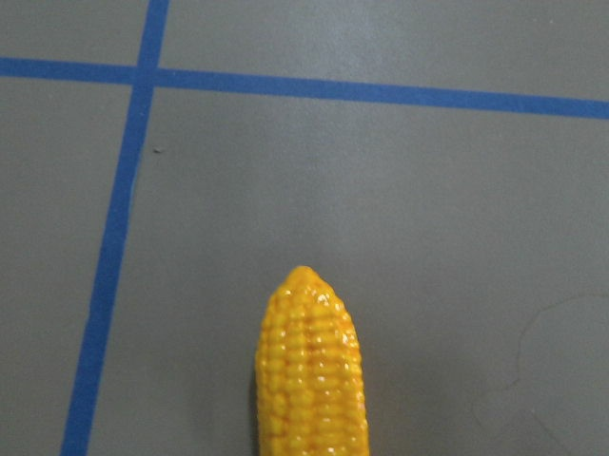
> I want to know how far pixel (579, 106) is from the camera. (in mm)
215 millimeters.
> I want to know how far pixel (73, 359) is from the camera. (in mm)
174 millimeters.
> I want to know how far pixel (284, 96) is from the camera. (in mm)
207 millimeters.
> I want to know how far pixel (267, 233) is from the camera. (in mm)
191 millimeters.
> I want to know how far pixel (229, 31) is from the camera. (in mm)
214 millimeters.
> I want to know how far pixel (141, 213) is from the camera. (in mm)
190 millimeters.
